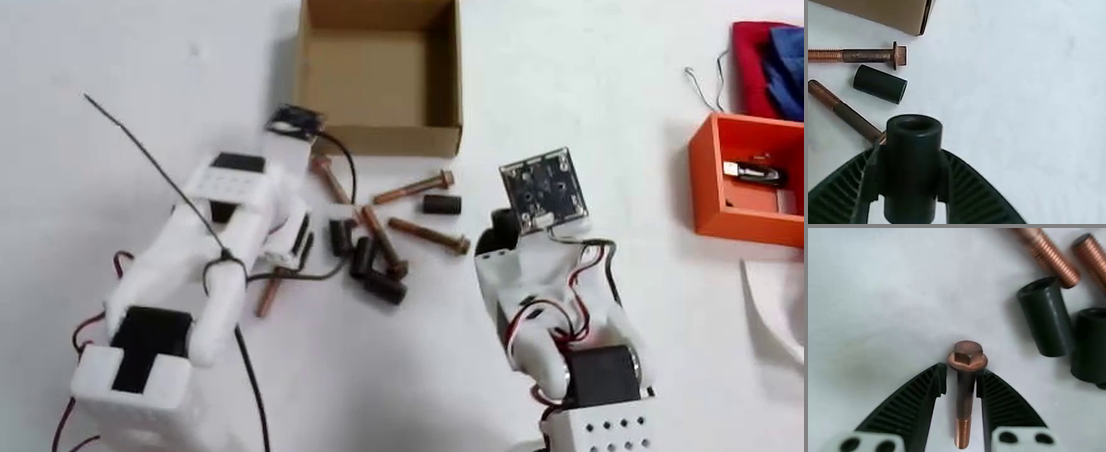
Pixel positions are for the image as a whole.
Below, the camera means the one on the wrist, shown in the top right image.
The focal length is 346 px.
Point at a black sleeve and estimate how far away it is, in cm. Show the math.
Position in the image: (912, 178)
Edges: (885, 170), (941, 172)
Apparent size = √((941 - 885)² + (172 - 170)²) = 56 px
True size ≈ 2.2 cm
Depth = focal length · true size / apparent size = 346 · 2.2 / 56 = 13.6 cm
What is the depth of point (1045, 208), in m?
0.23
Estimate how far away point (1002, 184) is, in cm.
23.7
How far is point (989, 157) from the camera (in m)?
0.24
